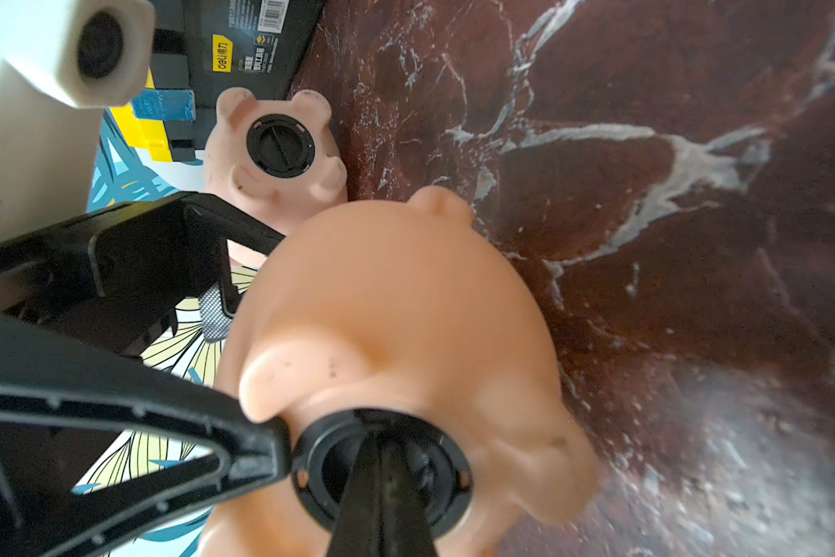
What depth does the camera see the black plug at (314, 471) at in centimeters? Return JSON. Answer: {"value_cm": 9}
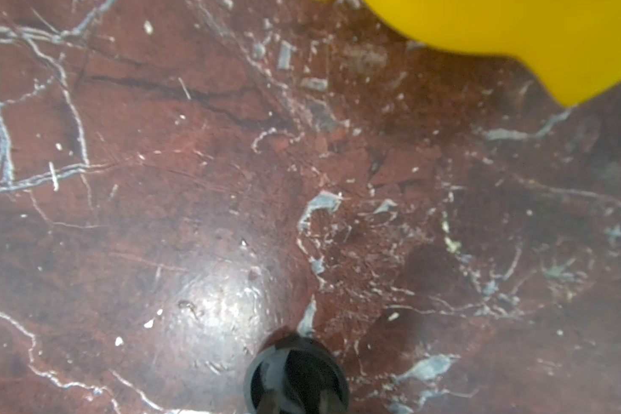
What depth does the camera see the small black round plug at (301, 361) at in centimeters? Return JSON. Answer: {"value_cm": 10}
